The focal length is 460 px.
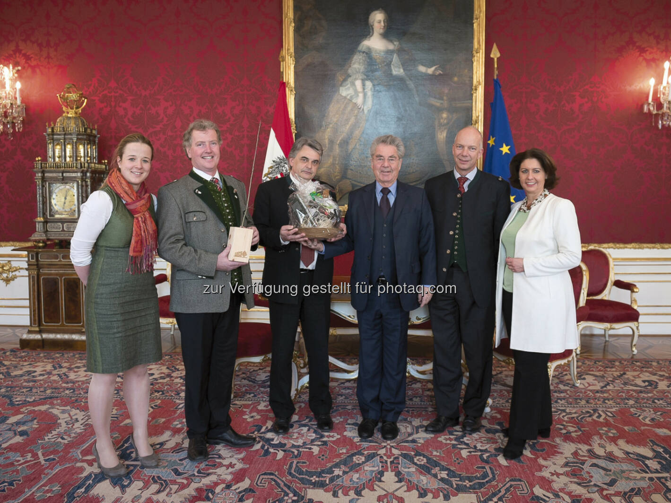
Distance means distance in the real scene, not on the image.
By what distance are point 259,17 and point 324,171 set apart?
6.67ft

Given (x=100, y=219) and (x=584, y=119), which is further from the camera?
(x=584, y=119)

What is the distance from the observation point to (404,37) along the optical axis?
17.7 ft

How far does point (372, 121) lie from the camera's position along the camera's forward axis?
5.51m

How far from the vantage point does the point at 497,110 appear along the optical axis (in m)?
5.10

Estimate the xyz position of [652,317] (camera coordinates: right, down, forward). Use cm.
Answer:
(395, 82, 579)

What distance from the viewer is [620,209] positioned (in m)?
5.64

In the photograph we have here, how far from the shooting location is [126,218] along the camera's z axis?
7.95ft

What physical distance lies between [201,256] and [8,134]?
4954mm

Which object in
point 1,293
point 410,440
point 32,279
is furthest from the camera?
point 1,293

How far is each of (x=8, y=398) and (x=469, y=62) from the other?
18.4 feet

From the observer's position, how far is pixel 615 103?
5.55 meters

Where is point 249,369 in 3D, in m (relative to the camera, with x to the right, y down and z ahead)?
(-0.83, 1.14, 4.49)

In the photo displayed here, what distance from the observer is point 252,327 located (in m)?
3.85

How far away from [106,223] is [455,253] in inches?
80.8

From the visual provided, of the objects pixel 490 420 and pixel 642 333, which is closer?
pixel 490 420

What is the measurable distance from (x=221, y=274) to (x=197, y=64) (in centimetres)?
408

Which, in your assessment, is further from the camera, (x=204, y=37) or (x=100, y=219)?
(x=204, y=37)

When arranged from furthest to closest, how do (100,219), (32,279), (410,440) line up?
(32,279), (410,440), (100,219)

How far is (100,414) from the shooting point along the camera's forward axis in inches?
97.5

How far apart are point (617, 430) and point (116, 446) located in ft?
10.6

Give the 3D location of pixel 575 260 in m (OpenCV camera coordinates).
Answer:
(1.33, 0.05, 2.57)

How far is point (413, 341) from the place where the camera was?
17.6 feet
